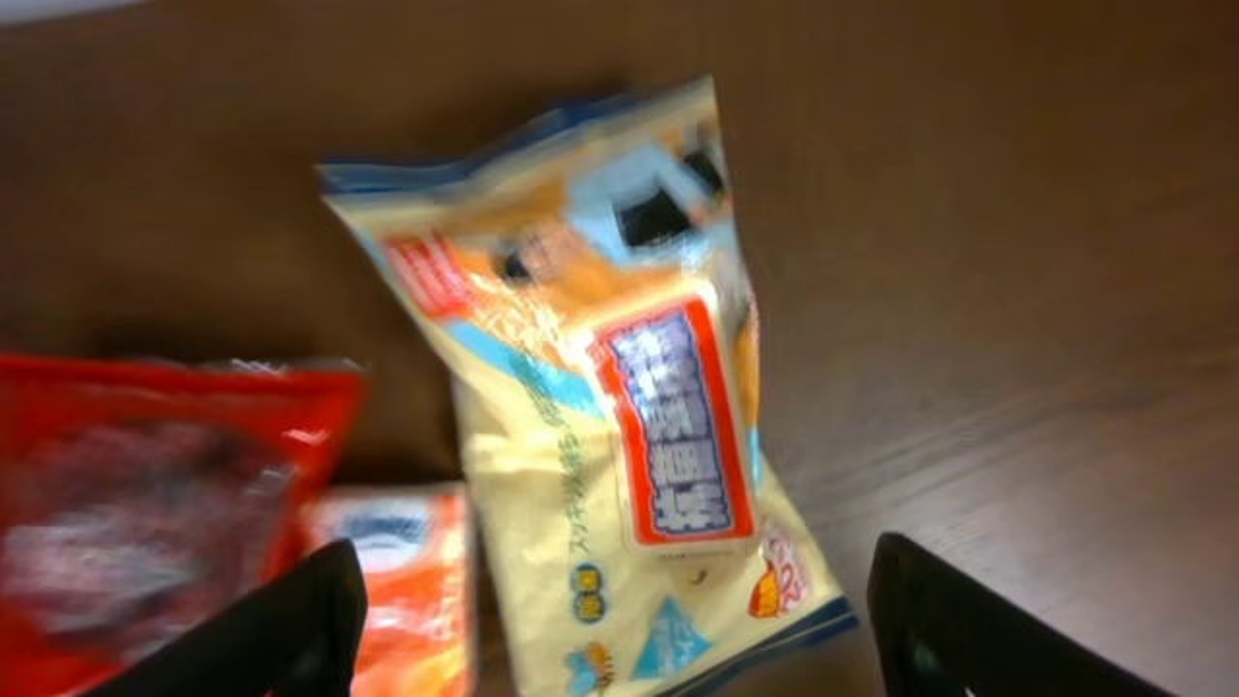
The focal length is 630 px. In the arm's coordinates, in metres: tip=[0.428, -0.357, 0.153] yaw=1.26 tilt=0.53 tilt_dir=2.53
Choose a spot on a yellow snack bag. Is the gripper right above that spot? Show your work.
Yellow snack bag: at (552, 248)
Going straight down, the gripper lands at: (554, 458)
Error right in the picture ≈ -0.005 m
Error up in the picture ≈ 0.070 m
Picture right, in the arm's axes = (cos(yaw), sin(yaw)) = (cos(1.26), sin(1.26)) = (0.306, 0.952)
Picture up, in the arm's axes = (-sin(yaw), cos(yaw)) = (-0.952, 0.306)
Move = error right · picture right + error up · picture up = -0.005 · (0.306, 0.952) + 0.070 · (-0.952, 0.306) = (-0.068, 0.017) m
Goal = tip + move = (0.428, -0.357) + (-0.068, 0.017) = (0.360, -0.340) m
Distance to move = √((-0.068)² + 0.017²) = 0.070 m
Lined up (within 0.02 m)? 0.070 ≥ 0.02, so no
